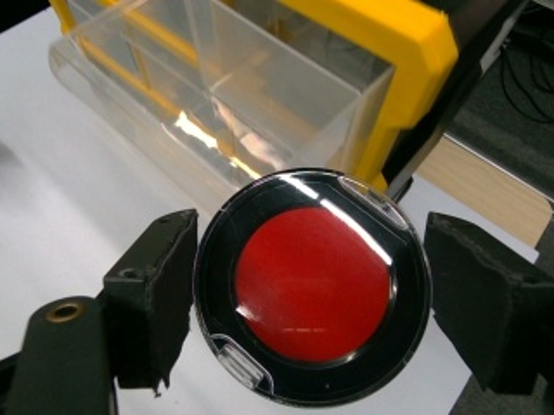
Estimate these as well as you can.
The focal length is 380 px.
Is the camera more than 0.1 m away from the round red-and-black disc at (314,286)? Reply YES or NO. Answer: NO
Is the camera more than 0.9 m away from the spot at pixel (478,204)? Reply YES or NO. Answer: NO
Is the camera more than 0.2 m away from the spot at pixel (521,370)? Reply YES or NO. Answer: NO
Is the camera more than 0.09 m away from the spot at pixel (553,308)? Reply YES or NO. Answer: NO
Is the camera more than 0.03 m away from the spot at pixel (139,377)? Reply YES or NO. Answer: YES
Is the camera more than 0.05 m away from the spot at pixel (537,317)? Reply YES or NO. Answer: YES
Which lies at the greater depth: the spot at pixel (534,310) or the spot at pixel (388,33)? Answer: My answer is the spot at pixel (388,33).
